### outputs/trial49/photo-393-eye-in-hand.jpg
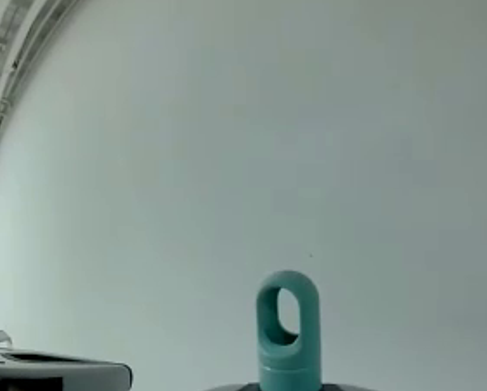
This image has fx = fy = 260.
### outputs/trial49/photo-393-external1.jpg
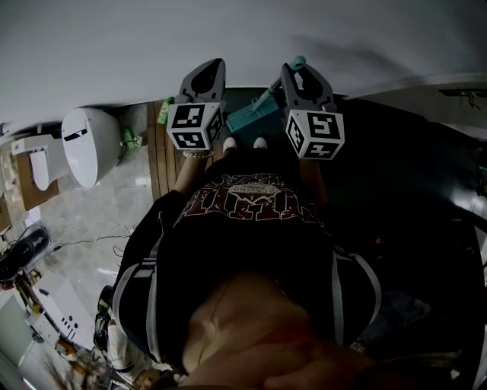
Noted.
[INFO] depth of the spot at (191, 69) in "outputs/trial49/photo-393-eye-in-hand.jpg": 427 millimeters.
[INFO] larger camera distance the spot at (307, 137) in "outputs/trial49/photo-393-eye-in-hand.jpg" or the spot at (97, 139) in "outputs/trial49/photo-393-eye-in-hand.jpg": The spot at (97, 139) in "outputs/trial49/photo-393-eye-in-hand.jpg".
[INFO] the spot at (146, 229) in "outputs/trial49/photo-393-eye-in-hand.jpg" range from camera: 416 millimeters.
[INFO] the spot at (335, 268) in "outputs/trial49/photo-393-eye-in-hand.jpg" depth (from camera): 246 millimeters.
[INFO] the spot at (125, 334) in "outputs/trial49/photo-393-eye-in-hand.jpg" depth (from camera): 413 millimeters.
